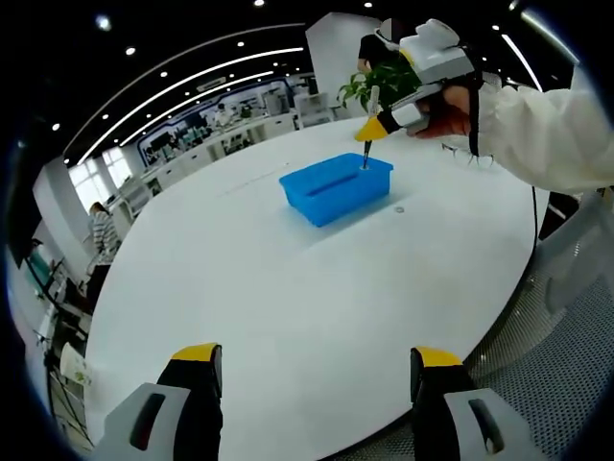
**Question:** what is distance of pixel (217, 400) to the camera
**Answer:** about 6.4 cm

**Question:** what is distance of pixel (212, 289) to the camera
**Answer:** about 24.9 cm

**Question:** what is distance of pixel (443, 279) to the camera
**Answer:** about 19.5 cm

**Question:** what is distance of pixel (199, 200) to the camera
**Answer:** about 51.5 cm

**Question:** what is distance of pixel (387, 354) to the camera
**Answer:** about 15.5 cm

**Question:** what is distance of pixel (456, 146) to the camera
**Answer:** about 50.7 cm

